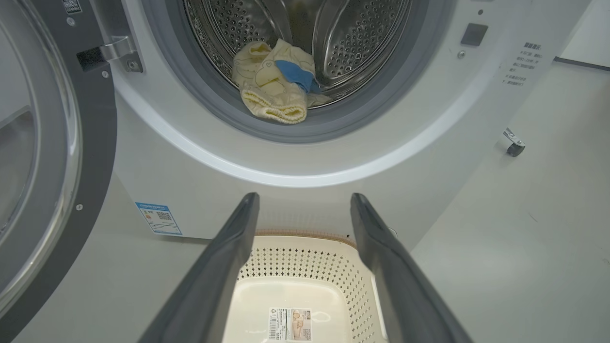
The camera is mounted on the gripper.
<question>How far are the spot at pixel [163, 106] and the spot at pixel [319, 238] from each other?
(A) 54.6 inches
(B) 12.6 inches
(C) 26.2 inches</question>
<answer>B</answer>
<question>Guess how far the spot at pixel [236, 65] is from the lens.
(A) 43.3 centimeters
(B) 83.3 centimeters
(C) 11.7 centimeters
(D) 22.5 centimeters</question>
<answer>A</answer>
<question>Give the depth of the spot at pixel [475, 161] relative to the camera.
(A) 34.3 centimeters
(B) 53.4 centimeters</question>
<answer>A</answer>
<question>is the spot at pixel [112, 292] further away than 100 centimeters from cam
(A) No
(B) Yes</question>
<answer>A</answer>
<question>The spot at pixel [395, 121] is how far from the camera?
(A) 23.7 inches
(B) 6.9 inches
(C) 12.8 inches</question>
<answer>C</answer>
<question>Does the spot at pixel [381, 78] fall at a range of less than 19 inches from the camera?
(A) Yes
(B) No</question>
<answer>A</answer>
